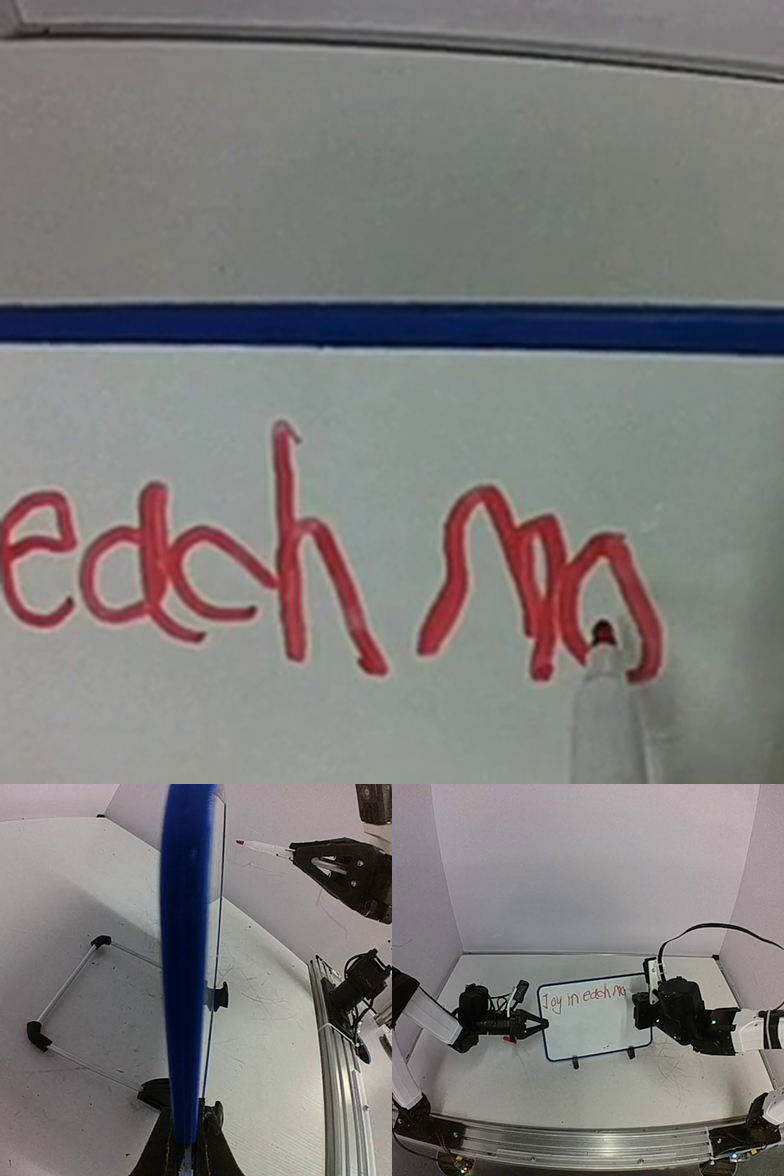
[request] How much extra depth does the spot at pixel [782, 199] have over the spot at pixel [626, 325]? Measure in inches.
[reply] roughly 12.3in
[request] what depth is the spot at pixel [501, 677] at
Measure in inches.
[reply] roughly 6.4in
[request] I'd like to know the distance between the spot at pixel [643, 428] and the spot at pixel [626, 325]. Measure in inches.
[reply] roughly 0.5in
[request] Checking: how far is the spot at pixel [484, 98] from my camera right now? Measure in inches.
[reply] roughly 22.2in
